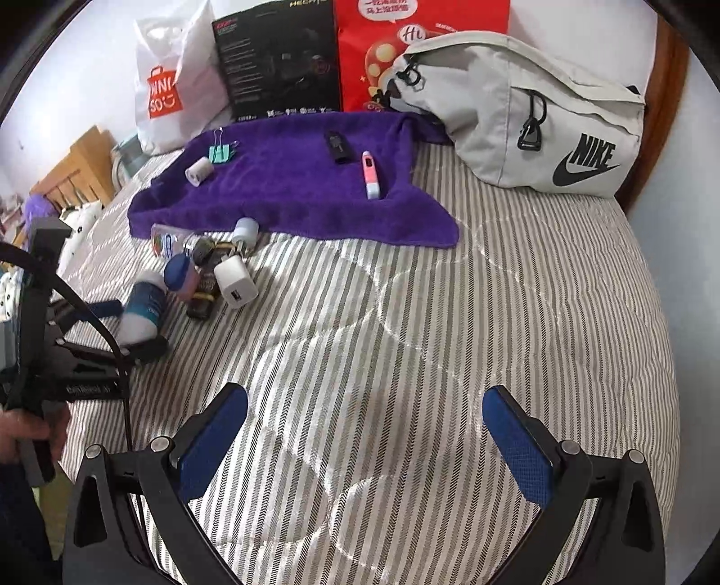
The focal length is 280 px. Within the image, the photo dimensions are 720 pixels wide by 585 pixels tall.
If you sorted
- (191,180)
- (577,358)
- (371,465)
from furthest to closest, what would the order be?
(191,180), (577,358), (371,465)

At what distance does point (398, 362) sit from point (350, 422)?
50 millimetres

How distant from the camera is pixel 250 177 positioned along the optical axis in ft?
0.957

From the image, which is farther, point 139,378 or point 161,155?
point 161,155

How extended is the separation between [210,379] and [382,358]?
0.417 feet

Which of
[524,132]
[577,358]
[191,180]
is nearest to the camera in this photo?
[577,358]

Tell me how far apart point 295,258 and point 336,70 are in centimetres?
31.9

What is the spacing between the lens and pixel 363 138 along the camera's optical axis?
319 mm

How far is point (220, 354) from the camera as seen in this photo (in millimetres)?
186

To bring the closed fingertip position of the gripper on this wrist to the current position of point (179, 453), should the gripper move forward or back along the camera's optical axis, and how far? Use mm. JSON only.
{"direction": "back", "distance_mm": 70}

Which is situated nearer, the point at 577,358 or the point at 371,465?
the point at 371,465

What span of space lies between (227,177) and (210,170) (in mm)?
32

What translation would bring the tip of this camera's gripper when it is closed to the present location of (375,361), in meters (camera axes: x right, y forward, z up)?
(0.005, 0.052, 0.001)

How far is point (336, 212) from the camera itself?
0.214 metres

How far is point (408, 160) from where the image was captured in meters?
0.242

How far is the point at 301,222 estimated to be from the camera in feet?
0.740

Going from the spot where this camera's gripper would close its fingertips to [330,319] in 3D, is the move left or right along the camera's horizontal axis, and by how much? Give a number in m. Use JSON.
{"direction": "left", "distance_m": 0.026}

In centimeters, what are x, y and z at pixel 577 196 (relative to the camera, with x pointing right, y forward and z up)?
(28.9, 27.4, 15.1)

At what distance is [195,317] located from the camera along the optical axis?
202 mm

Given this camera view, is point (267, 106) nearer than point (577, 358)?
No

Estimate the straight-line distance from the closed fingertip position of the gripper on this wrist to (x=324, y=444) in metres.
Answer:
0.060

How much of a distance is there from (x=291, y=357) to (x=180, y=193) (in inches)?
11.86

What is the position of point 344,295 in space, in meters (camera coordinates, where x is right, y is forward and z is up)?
(-0.016, 0.208, 0.009)

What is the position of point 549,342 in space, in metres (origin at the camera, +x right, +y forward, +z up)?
(0.144, 0.182, -0.028)

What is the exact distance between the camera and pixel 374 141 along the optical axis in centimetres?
31.2

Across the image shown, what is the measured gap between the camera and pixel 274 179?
0.935ft

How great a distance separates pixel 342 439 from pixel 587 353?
0.670 ft
